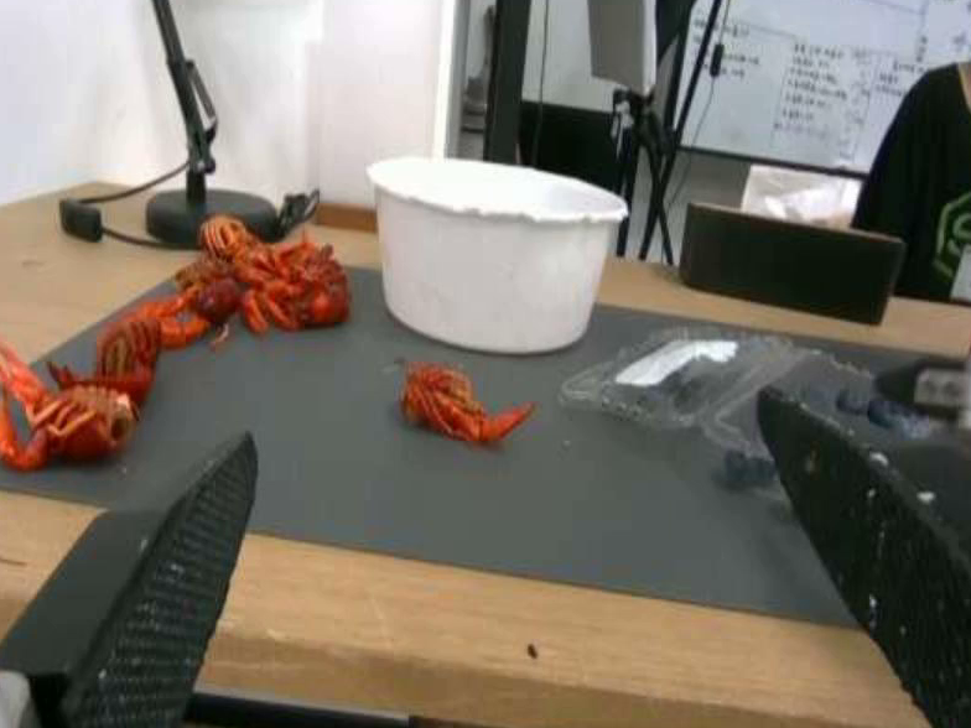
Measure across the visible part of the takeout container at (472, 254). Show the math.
Physical size: about 17.9 cm
Edges: (380, 243), (601, 271)
Size in pixels = sqrt((601 - 380)^2 + (271 - 243)^2) = 223 px
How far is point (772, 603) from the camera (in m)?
0.272
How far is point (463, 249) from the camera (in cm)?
44.4
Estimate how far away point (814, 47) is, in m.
2.292
